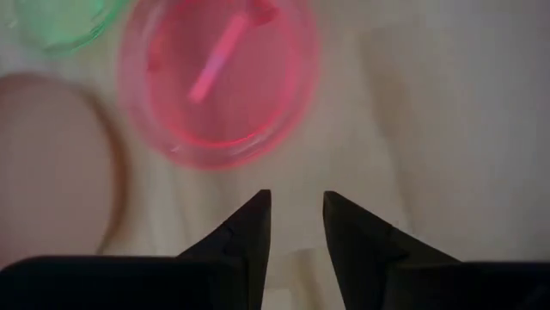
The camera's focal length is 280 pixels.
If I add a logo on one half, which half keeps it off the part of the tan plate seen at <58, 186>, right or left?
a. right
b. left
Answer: a
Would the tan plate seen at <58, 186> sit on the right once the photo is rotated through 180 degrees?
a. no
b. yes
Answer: b
